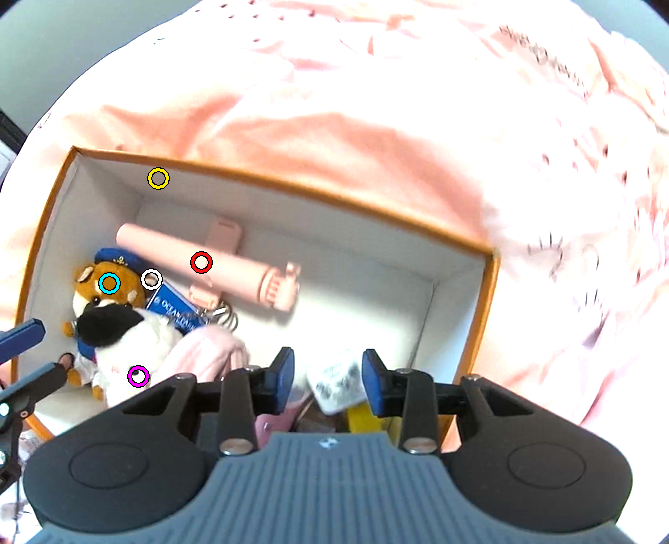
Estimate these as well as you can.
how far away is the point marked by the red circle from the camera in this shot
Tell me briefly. 8.6 inches from the camera.
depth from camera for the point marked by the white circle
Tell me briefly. It's roughly 9.8 inches from the lens.
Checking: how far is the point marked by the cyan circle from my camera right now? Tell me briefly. Somewhere near 8.2 inches.
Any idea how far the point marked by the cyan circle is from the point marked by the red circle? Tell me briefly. About 3.4 inches, straight-line.
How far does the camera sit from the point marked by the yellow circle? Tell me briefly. Looks like 7.4 inches.
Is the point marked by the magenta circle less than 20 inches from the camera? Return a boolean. true
